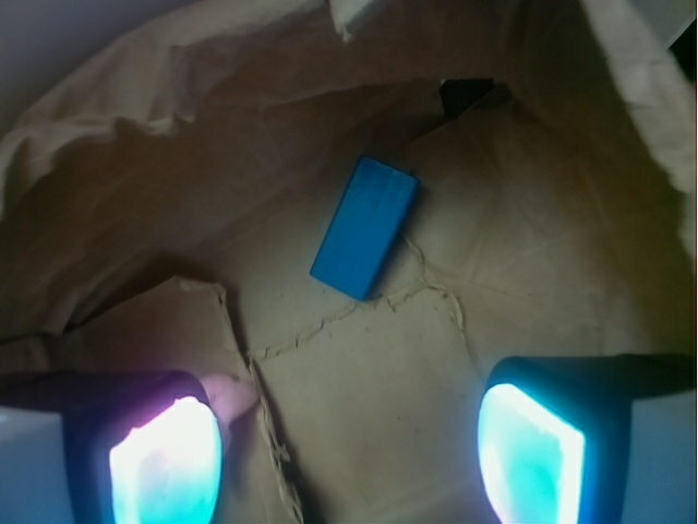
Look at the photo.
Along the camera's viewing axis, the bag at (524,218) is 181mm out.
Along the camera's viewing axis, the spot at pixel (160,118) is 89mm out.
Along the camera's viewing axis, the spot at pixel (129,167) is 135mm out.
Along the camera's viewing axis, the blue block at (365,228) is 178mm out.
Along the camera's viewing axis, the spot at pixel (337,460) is 174mm out.
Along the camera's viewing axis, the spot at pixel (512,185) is 183mm out.
